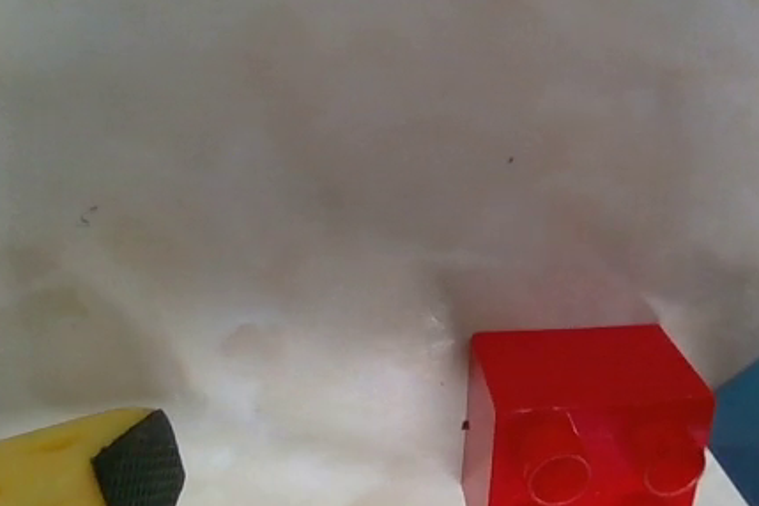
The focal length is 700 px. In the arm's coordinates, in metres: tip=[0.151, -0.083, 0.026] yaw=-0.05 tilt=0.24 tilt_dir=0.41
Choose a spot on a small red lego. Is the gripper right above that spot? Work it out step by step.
Small red lego: pixel (582, 462)
Going straight down, the gripper lands at: (478, 439)
Gap right in the image ≈ 0.013 m
Gap up in the image ≈ -0.001 m
Image right, in the arm's axes = (cos(yaw), sin(yaw)) = (cos(-0.05), sin(-0.05)) = (0.999, -0.050)
Image up, in the arm's axes = (-sin(yaw), cos(yaw)) = (0.050, 0.999)
Move = gap right × image right + gap up × image up = 0.013 × (0.999, -0.050) + (-0.001) × (0.050, 0.999) = (0.013, -0.002) m
Target = tip + move = (0.151, -0.083) + (0.013, -0.002) = (0.164, -0.085) m
Length of the move = √(0.013² + (-0.002)²) = 0.013 m
Lined up (within 0.02 m)? 0.013 < 0.02, so yes
